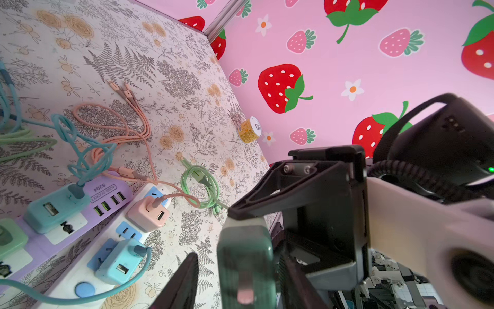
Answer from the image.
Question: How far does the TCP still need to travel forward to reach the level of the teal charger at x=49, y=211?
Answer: ~6.5 cm

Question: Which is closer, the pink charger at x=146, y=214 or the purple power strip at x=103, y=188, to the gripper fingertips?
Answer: the pink charger

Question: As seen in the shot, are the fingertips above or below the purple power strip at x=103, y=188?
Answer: below

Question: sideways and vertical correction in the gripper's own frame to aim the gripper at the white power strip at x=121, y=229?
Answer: left 16.0 cm, down 9.5 cm

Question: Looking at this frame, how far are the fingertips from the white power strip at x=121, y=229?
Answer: ~21.9 cm

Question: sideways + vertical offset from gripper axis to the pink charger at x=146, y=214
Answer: left 11.9 cm, down 7.0 cm

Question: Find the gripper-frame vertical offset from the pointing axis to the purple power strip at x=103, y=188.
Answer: down 4.8 cm

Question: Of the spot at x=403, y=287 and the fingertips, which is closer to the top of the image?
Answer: the fingertips

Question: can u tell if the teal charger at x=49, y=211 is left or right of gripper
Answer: left

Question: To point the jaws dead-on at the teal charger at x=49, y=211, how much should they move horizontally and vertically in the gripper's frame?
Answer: left 17.6 cm, down 2.2 cm

